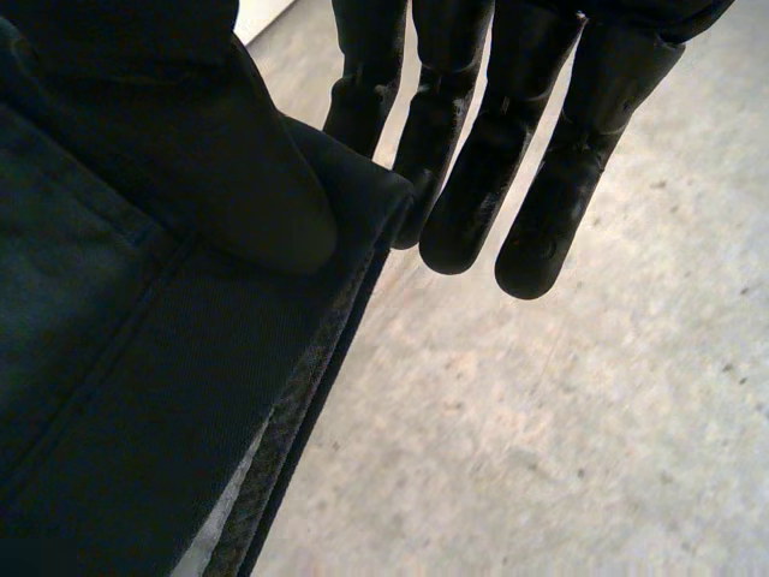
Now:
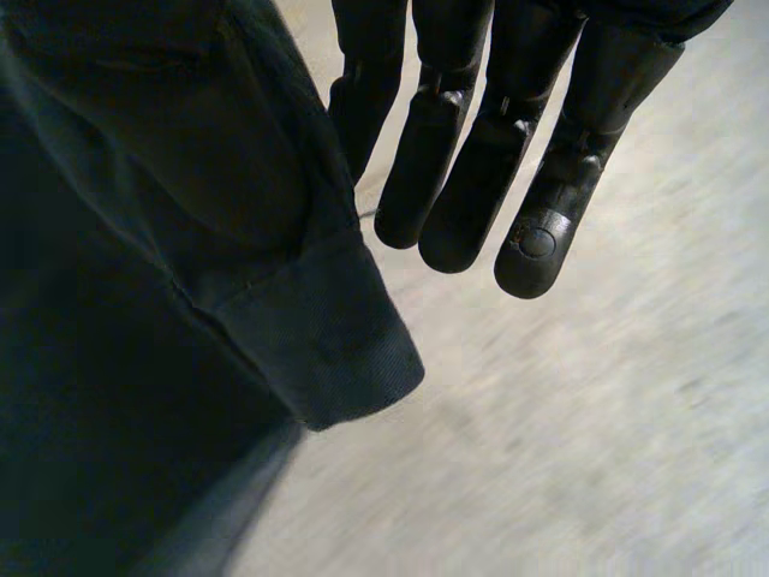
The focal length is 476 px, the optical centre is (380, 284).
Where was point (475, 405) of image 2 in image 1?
[539, 447]
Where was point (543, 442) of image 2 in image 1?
[609, 461]
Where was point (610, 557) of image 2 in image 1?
[703, 546]
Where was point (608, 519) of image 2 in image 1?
[690, 512]
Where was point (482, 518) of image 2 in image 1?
[576, 543]
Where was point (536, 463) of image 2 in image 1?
[608, 481]
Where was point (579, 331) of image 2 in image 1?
[610, 350]
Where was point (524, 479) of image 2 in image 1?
[602, 498]
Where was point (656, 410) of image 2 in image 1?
[704, 399]
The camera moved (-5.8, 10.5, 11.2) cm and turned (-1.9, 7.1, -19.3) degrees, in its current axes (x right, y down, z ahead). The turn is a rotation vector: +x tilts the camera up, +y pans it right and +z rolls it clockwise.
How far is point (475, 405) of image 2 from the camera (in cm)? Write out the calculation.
Match in image 1: (539, 447)
Lens distortion: small
Without the rotation = (539, 447) rotated by (1.9, -7.1, 19.3) degrees = (418, 458)
Disparity in x = 418 - 475 = -57 px
Pixels from centre = 418 - 380 = 38 px
Depth = (focal length * move right - pixels from centre * move ahead) / disparity = (476 * (-5.8) - 38 * 11.2) / (-57) = (-2760.8 - 425.6) / (-57) = -3186.4 / (-57) = 55.9 cm
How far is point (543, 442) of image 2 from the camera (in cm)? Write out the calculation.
Match in image 1: (609, 461)
Lens distortion: small
Without the rotation = (609, 461) rotated by (1.9, -7.1, 19.3) degrees = (475, 489)
Disparity in x = 475 - 543 = -68 px
Pixels from centre = 475 - 380 = 95 px
Depth = (focal length * move right - pixels from centre * move ahead) / disparity = (476 * (-5.8) - 95 * 11.2) / (-68) = (-2760.8 - 1064) / (-68) = -3824.8 / (-68) = 56.2 cm
